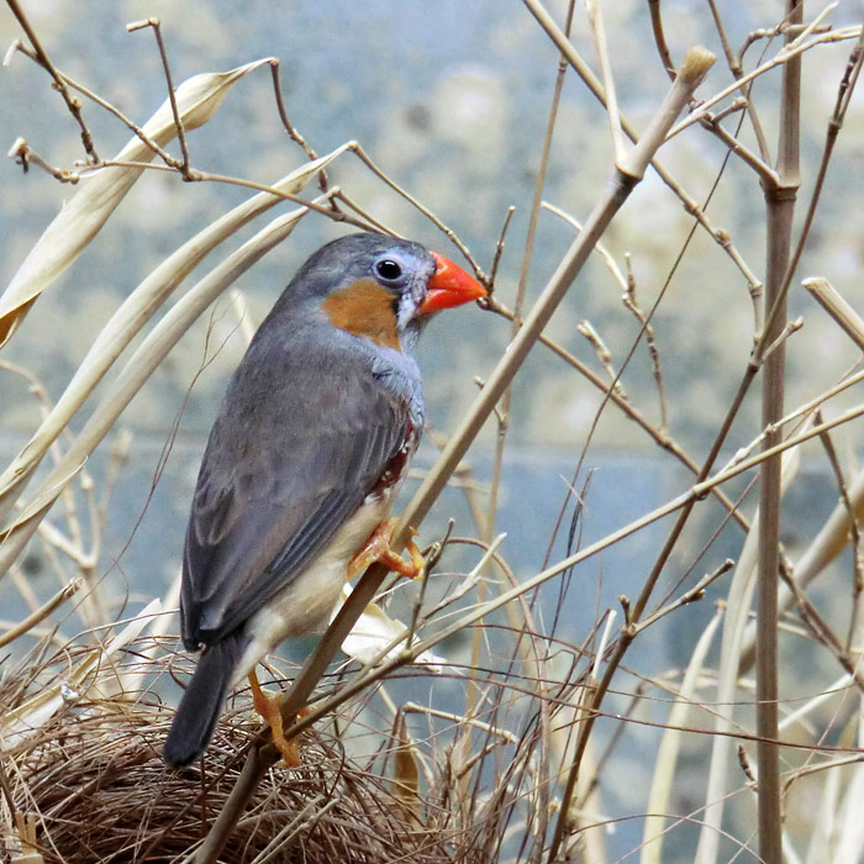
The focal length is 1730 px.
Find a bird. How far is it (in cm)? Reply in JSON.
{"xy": [304, 462], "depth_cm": 29.6}
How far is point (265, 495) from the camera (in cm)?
29.0
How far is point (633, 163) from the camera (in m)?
0.23
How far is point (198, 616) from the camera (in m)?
0.27
